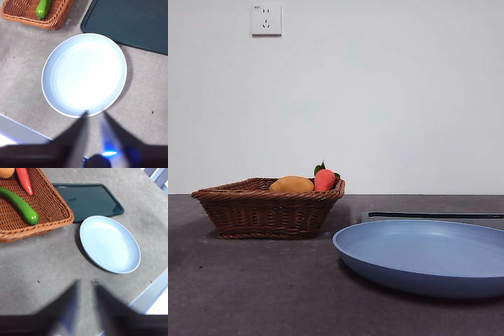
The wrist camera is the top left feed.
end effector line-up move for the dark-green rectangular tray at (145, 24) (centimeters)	11.6 right, 6.6 up
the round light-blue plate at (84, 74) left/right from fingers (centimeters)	2.6 left
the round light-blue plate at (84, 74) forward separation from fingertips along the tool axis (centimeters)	25.6
